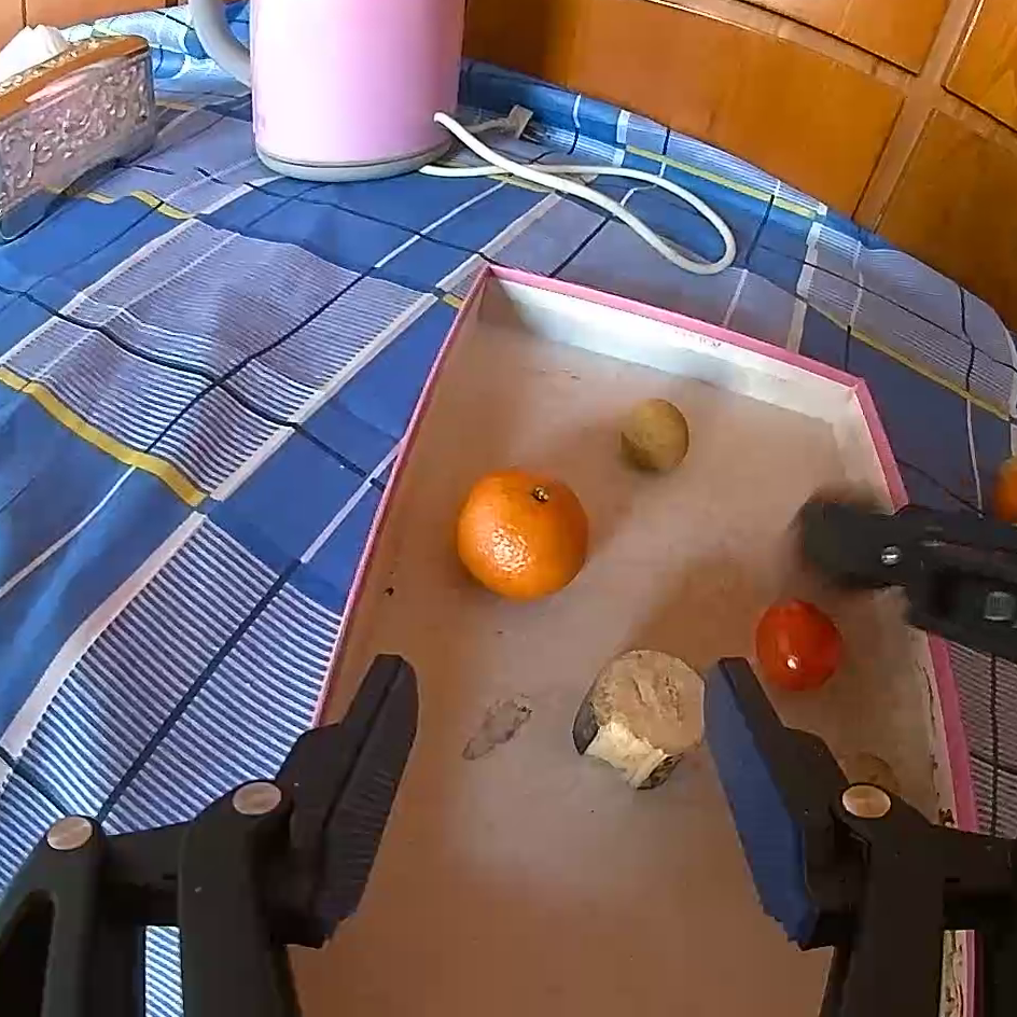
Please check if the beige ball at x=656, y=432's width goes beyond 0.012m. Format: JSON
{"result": true}
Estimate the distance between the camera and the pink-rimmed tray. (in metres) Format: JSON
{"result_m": 0.139}
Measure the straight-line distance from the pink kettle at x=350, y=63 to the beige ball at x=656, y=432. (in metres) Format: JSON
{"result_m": 0.298}
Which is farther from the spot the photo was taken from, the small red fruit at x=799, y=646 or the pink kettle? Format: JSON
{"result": "pink kettle"}
